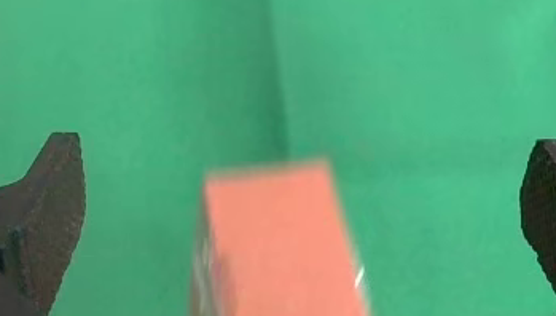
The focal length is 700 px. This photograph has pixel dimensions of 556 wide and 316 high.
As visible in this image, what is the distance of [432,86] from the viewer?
1.850 feet

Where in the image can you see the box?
[278,272]

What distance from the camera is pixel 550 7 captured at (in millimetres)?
612

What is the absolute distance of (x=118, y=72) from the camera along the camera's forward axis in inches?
21.50

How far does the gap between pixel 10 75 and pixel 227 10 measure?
0.183m

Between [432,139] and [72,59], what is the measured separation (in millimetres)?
291

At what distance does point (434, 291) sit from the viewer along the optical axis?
0.488m

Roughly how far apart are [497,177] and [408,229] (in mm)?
85

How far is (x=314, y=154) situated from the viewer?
527mm

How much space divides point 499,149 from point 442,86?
6.7 cm

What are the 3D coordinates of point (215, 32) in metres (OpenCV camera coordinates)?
(-0.052, -0.104, 0.571)

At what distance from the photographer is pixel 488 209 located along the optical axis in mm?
519

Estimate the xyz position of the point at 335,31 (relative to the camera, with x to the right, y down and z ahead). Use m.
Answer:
(0.048, -0.107, 0.582)

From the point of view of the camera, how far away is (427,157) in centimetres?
53.4

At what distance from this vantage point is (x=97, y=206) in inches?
19.61
